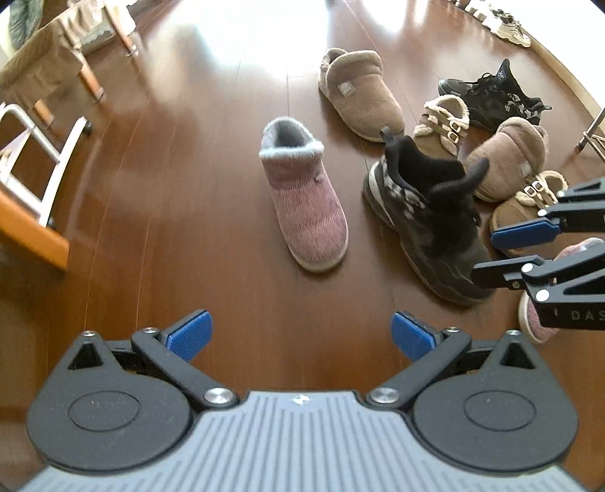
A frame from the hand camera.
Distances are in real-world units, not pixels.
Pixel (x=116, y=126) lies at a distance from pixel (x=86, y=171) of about 16.0 centimetres.
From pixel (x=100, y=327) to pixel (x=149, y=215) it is 24.4 centimetres.
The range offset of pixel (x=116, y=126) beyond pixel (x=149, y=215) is 12.6 centimetres.
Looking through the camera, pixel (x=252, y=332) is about 41.8 centimetres away.
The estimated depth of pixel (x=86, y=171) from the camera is 59.5 centimetres.
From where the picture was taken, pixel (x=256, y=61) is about 67.7 centimetres away.
